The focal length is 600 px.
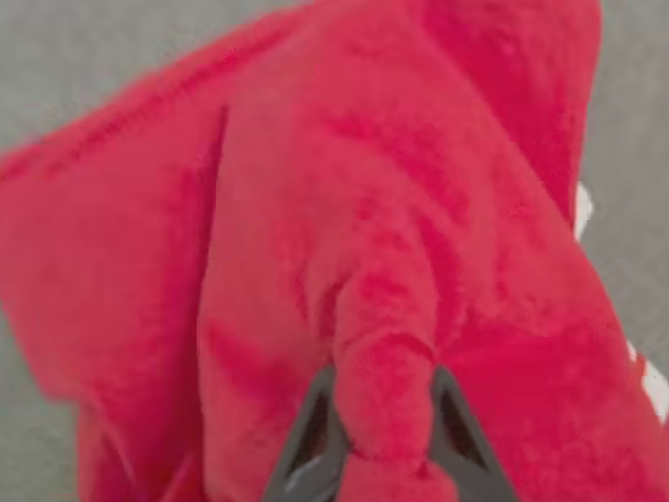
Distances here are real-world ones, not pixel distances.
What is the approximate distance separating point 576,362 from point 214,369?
0.252 feet

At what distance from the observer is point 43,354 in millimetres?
158

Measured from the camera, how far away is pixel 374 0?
0.474 ft

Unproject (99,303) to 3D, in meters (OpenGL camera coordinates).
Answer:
(-0.058, -0.013, -0.153)

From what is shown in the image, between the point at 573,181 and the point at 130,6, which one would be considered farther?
the point at 130,6

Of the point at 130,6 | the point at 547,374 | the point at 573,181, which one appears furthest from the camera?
the point at 130,6

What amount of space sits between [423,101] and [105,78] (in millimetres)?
110

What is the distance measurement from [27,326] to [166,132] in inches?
2.43

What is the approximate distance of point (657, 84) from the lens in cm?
17.4

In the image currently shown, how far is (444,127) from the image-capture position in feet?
0.42

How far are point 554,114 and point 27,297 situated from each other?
0.463ft

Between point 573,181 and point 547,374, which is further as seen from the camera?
point 573,181

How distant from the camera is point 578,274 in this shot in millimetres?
129

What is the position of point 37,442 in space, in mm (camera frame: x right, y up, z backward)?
(-80, -52, -163)

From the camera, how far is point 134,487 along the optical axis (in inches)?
5.77

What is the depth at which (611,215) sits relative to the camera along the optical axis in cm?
16.5

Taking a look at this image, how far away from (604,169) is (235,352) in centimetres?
11.7

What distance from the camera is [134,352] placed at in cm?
14.8

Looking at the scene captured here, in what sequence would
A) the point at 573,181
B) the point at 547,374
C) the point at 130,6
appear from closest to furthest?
the point at 547,374 < the point at 573,181 < the point at 130,6

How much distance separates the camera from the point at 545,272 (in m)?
0.13

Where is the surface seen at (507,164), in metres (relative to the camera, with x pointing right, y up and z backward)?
(0.039, 0.020, -0.134)

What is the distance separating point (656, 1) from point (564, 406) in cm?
13.8

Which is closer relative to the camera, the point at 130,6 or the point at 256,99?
the point at 256,99
